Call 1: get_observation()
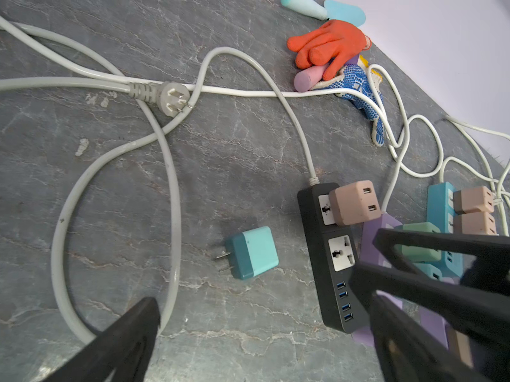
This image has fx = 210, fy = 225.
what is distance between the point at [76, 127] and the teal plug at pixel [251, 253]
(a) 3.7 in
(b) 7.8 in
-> b
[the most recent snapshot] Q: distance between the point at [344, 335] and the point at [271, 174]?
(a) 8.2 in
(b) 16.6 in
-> a
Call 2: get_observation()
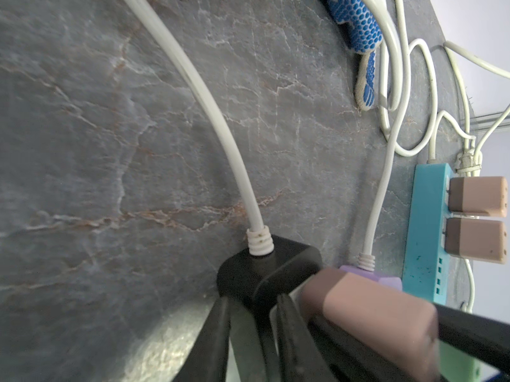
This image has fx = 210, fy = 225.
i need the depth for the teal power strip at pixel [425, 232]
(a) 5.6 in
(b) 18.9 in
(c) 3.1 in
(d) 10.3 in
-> d
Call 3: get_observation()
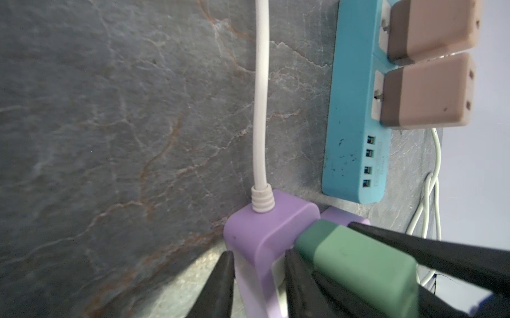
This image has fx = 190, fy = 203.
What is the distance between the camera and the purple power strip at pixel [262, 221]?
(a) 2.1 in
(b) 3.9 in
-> b
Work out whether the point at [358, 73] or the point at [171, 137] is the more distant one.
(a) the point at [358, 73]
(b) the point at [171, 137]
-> a
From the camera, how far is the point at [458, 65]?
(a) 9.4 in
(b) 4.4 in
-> b
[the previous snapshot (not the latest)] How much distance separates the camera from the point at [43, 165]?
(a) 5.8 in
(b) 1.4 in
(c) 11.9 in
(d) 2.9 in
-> d
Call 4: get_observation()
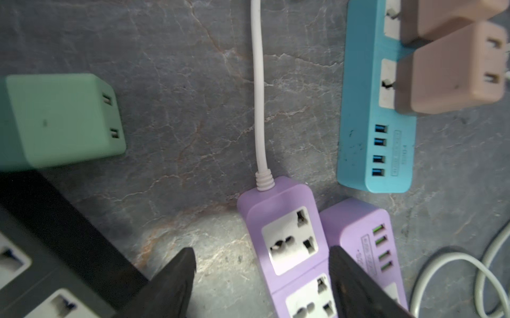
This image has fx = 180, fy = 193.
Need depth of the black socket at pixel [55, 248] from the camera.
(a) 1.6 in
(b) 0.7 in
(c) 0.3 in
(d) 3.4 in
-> d
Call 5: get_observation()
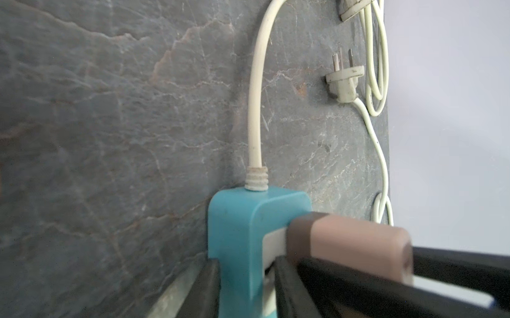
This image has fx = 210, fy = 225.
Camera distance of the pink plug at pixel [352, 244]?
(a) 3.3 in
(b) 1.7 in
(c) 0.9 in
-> a
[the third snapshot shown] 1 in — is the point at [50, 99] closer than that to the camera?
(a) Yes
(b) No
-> b
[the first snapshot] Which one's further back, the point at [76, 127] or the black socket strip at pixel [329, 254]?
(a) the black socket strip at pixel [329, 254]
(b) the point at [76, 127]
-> a
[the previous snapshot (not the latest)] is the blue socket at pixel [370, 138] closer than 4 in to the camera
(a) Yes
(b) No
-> b
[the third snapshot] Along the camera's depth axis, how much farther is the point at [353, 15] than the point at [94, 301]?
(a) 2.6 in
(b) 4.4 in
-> a
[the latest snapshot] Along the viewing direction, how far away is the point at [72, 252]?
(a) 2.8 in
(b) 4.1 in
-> a
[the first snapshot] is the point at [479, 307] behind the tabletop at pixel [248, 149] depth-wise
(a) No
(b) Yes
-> a
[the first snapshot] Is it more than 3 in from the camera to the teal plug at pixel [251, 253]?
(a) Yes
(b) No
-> a
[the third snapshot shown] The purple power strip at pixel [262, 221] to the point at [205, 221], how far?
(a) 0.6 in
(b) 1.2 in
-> b
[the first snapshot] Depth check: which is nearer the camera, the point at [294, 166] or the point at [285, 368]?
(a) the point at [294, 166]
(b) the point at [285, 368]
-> b
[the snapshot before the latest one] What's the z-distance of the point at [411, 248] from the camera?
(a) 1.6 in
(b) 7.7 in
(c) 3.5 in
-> b
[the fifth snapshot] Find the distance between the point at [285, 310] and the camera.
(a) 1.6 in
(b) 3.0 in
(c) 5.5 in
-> b
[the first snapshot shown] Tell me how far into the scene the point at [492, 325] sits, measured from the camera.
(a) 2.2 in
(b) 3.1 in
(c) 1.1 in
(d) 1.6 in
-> b
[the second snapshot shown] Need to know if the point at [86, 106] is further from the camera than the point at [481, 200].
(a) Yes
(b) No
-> b
